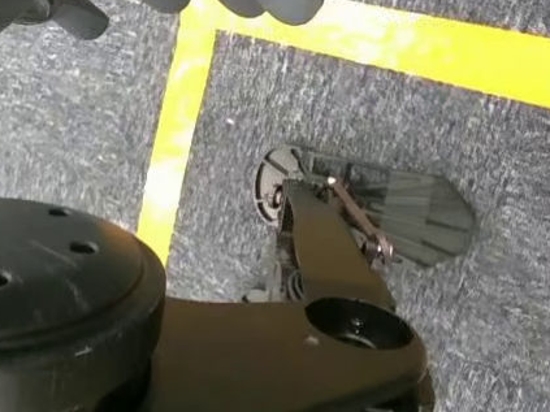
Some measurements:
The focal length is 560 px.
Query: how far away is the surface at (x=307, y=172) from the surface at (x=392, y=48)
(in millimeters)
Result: It comes to 124 mm.
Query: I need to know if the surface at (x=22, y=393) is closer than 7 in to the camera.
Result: yes
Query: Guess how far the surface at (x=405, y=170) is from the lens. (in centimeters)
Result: Looks like 48 cm.
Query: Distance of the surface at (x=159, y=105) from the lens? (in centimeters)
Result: The surface at (x=159, y=105) sits about 59 cm away.
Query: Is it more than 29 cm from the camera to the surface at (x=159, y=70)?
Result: yes
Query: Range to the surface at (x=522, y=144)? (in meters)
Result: 0.44 m, roughly.
